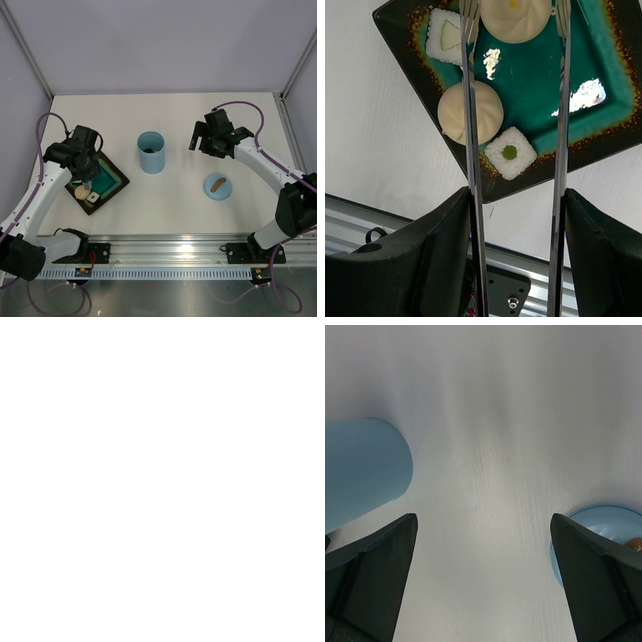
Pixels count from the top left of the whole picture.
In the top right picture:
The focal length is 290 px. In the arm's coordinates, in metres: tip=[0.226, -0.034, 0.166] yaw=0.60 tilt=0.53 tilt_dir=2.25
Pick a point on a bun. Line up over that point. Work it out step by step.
Bun: pixel (515, 8)
Going straight down, the gripper lands at: (527, 130)
Offset right in the picture ~ -0.009 m
Offset up in the picture ~ 0.103 m
Picture right, in the arm's axes = (cos(yaw), sin(yaw)) = (cos(0.60), sin(0.60)) = (0.825, 0.565)
Picture up, in the arm's axes = (-sin(yaw), cos(yaw)) = (-0.565, 0.825)
Move = offset right * picture right + offset up * picture up = -0.009 * (0.825, 0.565) + 0.103 * (-0.565, 0.825) = (-0.066, 0.080) m
Goal = tip + move = (0.226, -0.034) + (-0.066, 0.080) = (0.160, 0.046) m
Distance to move = sqrt((-0.066)**2 + 0.080**2) = 0.104 m
Lined up before moving (within 0.02 m)? 0.104 >= 0.02, so no
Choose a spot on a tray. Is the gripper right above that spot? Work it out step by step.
Tray: pixel (641, 119)
Going straight down, the gripper lands at: (527, 130)
Offset right in the picture ~ 0.106 m
Offset up in the picture ~ 0.016 m
Picture right, in the arm's axes = (cos(yaw), sin(yaw)) = (cos(0.60), sin(0.60)) = (0.825, 0.565)
Picture up, in the arm's axes = (-sin(yaw), cos(yaw)) = (-0.565, 0.825)
Move = offset right * picture right + offset up * picture up = 0.106 * (0.825, 0.565) + 0.016 * (-0.565, 0.825) = (0.078, 0.073) m
Goal = tip + move = (0.226, -0.034) + (0.078, 0.073) = (0.304, 0.039) m
Distance to move = sqrt(0.078**2 + 0.073**2) = 0.107 m
Lined up (within 0.02 m)? 0.107 >= 0.02, so no
